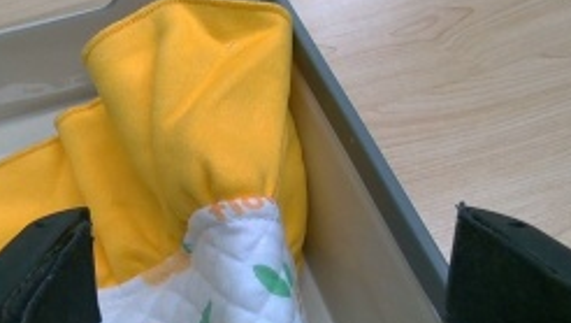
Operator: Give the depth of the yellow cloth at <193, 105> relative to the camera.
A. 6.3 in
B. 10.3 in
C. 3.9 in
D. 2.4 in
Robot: A.
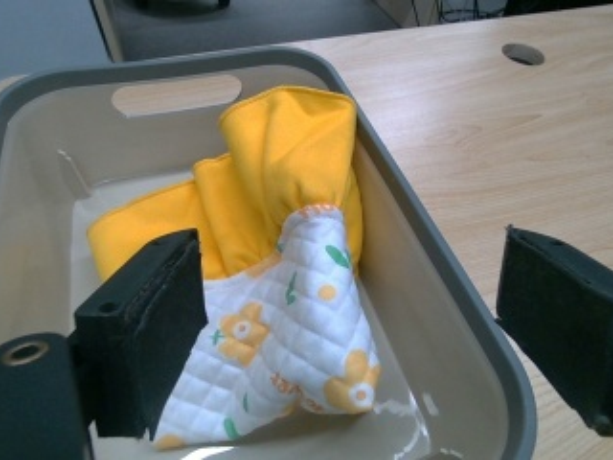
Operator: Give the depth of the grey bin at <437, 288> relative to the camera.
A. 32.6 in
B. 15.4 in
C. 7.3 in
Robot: C.
